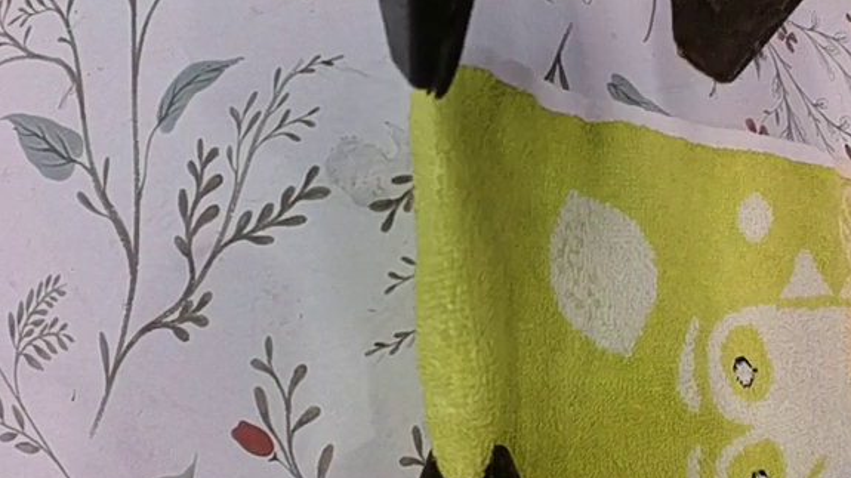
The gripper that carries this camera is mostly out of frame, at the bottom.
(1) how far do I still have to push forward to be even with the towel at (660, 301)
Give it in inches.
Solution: 1.8
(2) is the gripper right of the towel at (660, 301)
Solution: No
